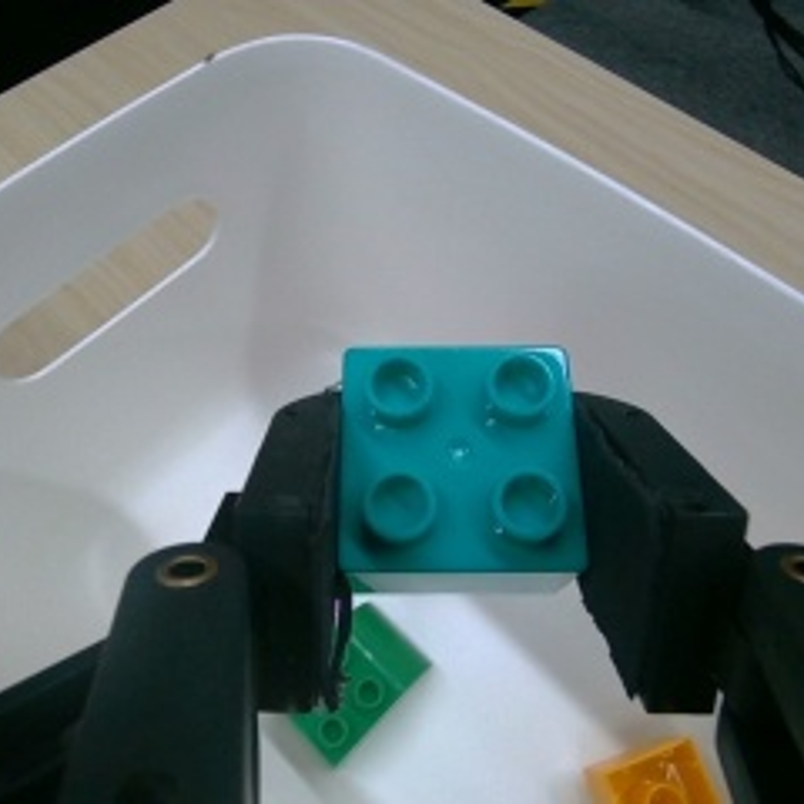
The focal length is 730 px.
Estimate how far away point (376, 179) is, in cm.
23.3
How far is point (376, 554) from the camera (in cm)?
9.0
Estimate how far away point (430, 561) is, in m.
0.090
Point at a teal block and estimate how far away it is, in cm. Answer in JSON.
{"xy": [457, 494], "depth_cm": 9.4}
